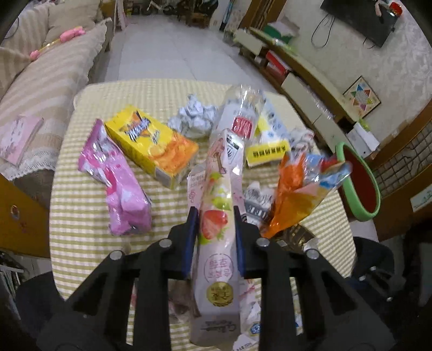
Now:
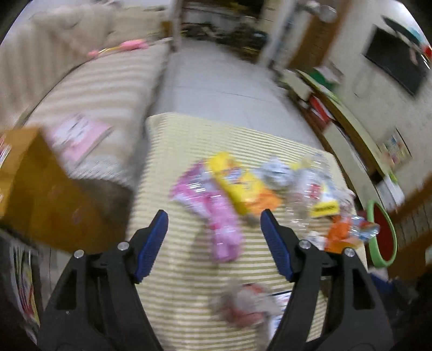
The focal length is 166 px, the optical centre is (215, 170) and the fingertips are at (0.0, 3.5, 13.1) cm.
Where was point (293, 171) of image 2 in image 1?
[216, 110]
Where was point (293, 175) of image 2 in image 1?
[216, 114]
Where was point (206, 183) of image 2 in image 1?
[105, 144]
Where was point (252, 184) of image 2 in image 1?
[158, 133]
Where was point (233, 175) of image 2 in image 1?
[138, 127]
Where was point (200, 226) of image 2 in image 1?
[105, 195]
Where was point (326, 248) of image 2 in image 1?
[274, 205]
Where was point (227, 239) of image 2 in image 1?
[122, 204]
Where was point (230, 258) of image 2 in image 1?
[133, 229]
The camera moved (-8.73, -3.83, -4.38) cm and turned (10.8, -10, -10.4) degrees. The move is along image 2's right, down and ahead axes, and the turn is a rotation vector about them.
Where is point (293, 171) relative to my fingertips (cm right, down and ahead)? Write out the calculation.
Same point in image 1: (216, 110)
Lens distortion: too large to triangulate
Depth by eye ~ 28.2 cm
Right of the camera ~ 14.5 cm
Down from the camera ~ 0.3 cm
Offset = (right, down, depth) - fingertips = (14.5, 0.3, 28.2) - (0.0, 3.5, 13.1) = (14.5, -3.2, 15.1) cm
Between the fingers? no
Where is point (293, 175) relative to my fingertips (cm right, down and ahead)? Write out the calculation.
Same point in image 1: (216, 114)
Lens distortion: too large to triangulate
Depth by eye ~ 27.5 cm
Right of the camera ~ 14.2 cm
Down from the camera ~ 1.0 cm
Offset = (right, down, depth) - fingertips = (14.2, 1.0, 27.5) - (0.0, 3.5, 13.1) = (14.2, -2.5, 14.4) cm
Between the fingers? no
